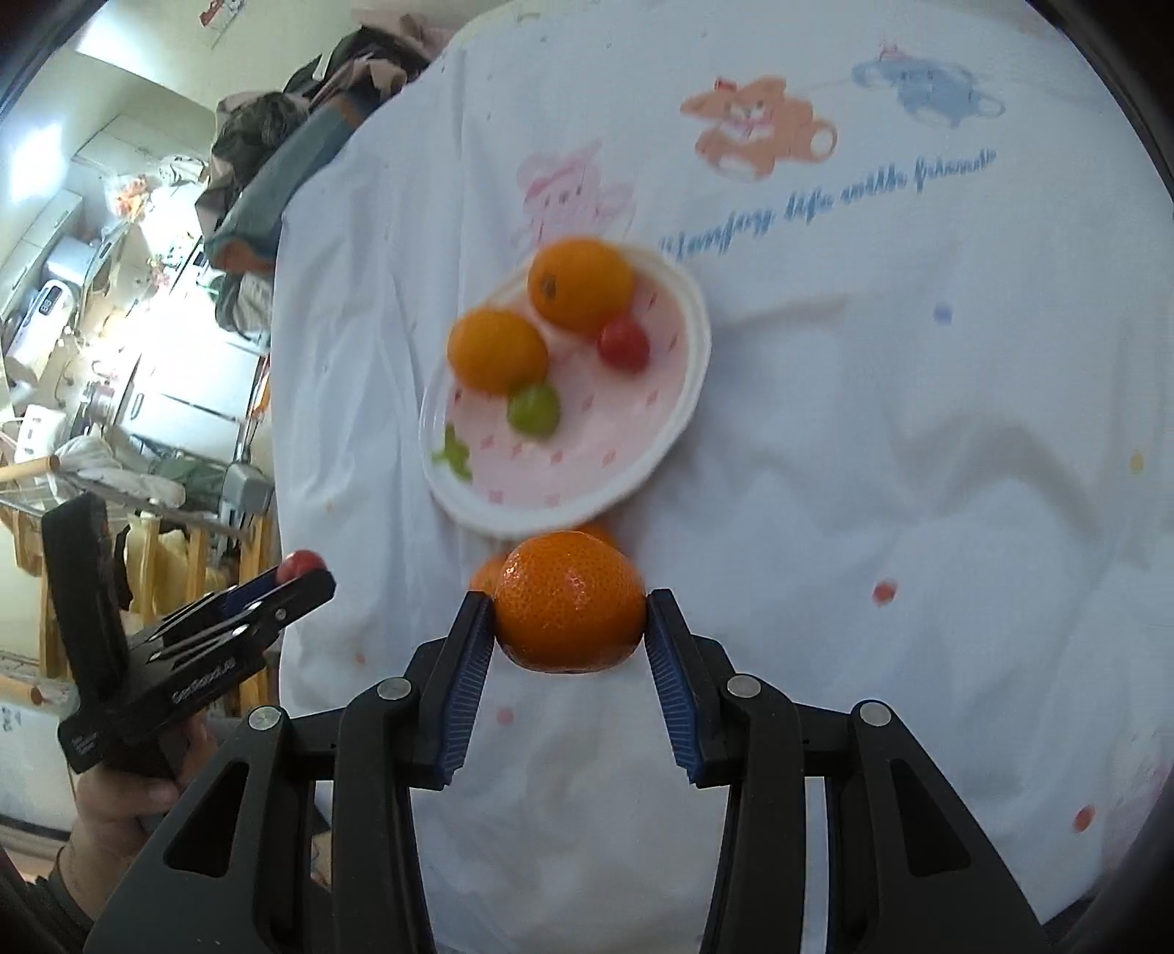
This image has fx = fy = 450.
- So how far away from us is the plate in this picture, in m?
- 0.269 metres
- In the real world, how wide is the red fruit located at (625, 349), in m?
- 0.029 metres
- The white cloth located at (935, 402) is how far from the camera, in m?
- 0.148 metres
